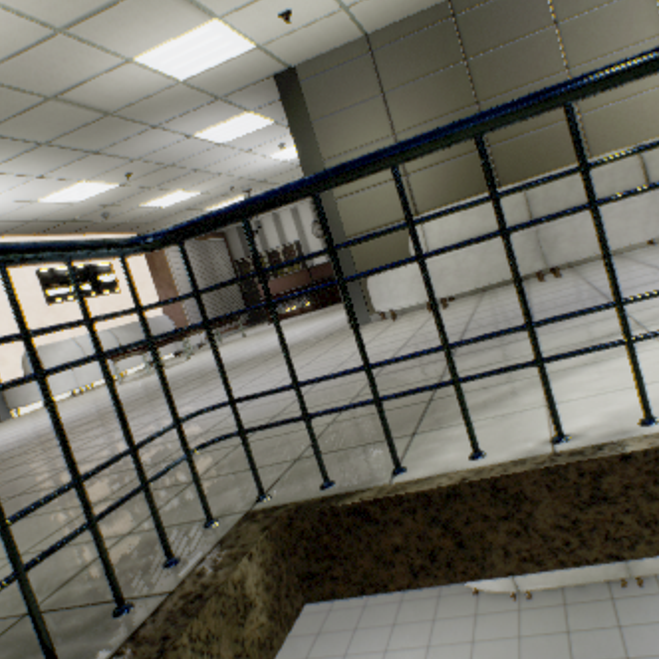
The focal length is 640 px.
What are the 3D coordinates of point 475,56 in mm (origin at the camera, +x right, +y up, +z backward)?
(1659, 3085, -7280)

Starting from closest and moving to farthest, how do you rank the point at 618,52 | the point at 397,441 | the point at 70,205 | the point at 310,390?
the point at 397,441 → the point at 310,390 → the point at 618,52 → the point at 70,205

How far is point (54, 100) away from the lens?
264 inches

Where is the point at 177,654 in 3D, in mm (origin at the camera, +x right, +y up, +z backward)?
(-333, -715, -1379)

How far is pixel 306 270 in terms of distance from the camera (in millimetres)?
17268

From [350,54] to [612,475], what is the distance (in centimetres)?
704

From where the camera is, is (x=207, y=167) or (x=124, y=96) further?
(x=207, y=167)

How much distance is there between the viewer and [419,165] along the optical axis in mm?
7636

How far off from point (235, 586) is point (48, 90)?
6195 mm

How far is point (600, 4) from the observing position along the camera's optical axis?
6860 millimetres

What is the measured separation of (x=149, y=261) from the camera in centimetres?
1673

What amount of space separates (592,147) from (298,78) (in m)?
3.54

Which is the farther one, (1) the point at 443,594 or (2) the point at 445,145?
(1) the point at 443,594

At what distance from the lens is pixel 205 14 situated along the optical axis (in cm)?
585

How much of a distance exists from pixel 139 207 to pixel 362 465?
40.0ft

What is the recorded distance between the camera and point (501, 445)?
2.01m

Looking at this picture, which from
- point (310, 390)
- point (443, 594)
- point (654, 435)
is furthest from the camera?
point (443, 594)

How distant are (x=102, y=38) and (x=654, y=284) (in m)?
4.98

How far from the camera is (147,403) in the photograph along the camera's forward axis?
6.59 metres

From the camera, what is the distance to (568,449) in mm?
1800

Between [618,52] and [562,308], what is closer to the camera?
[562,308]

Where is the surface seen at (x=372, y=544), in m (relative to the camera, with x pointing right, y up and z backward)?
(0.13, -0.65, -1.90)

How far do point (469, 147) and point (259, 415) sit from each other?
489 cm
